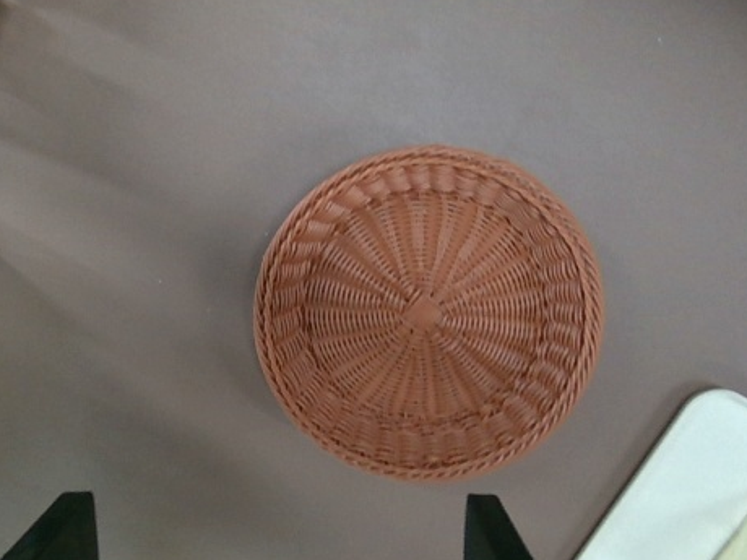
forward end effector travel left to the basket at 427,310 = 16.2 inches.
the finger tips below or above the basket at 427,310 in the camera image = Below.
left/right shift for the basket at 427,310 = 4.0 inches to the right.
